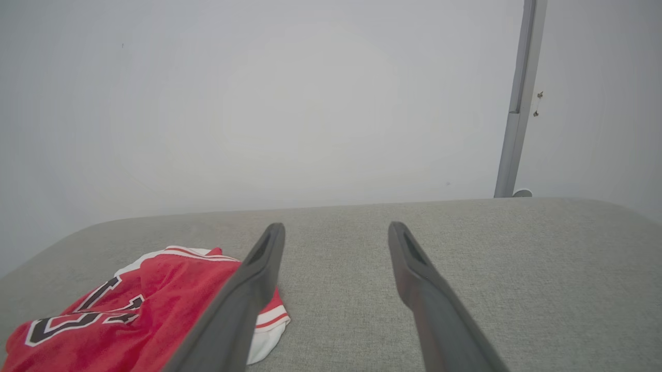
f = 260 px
Of pixel <530, 337> and pixel <197, 259>, the camera is closer to pixel <530, 337>.
Of pixel <182, 322> and pixel <493, 254>, the camera is closer to pixel <182, 322>.
Of pixel <379, 329> and pixel <44, 131>, the camera is closer to pixel <379, 329>.
